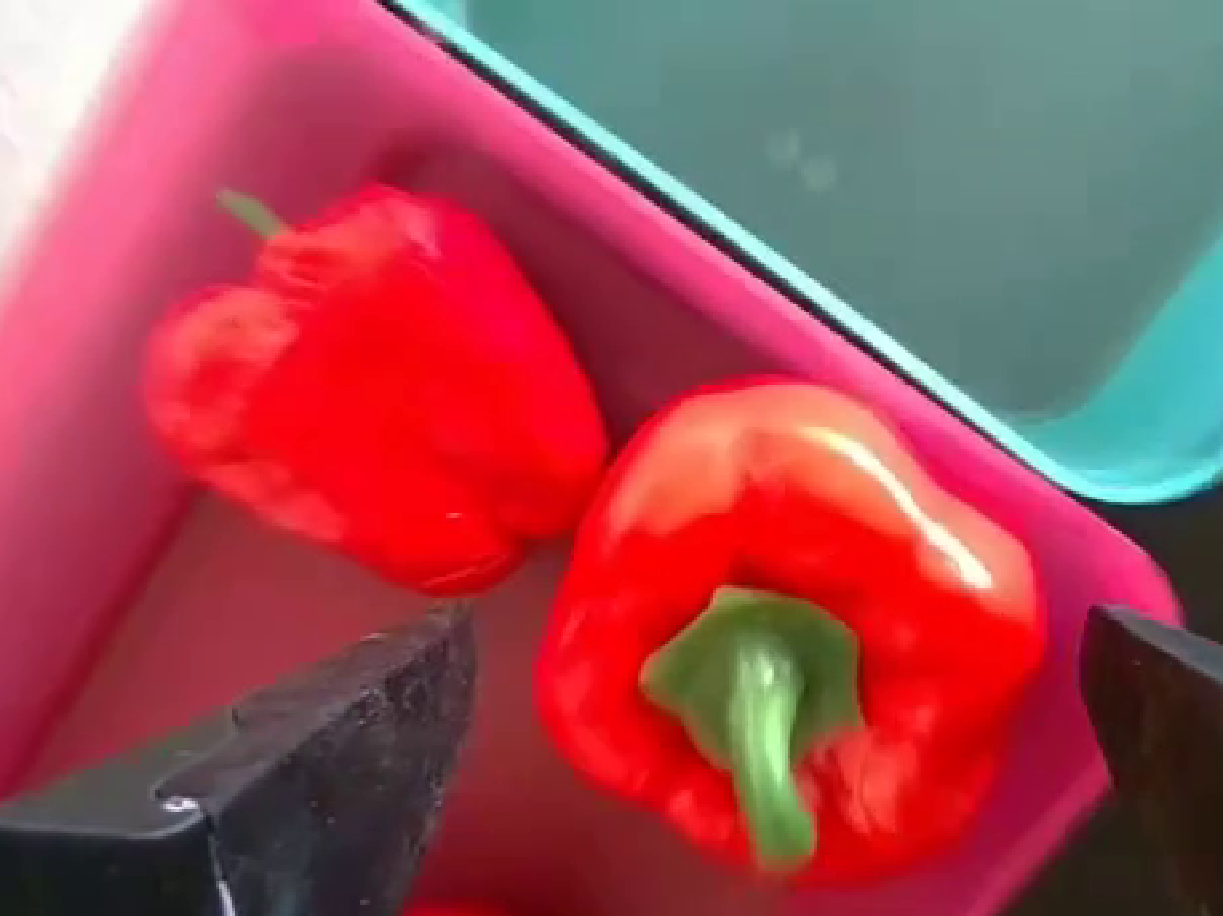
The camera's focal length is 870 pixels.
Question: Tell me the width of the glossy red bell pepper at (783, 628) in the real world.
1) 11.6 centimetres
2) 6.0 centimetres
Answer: 2)

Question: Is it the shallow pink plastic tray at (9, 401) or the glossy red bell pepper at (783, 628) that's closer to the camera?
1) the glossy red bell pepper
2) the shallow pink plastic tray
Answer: 1)

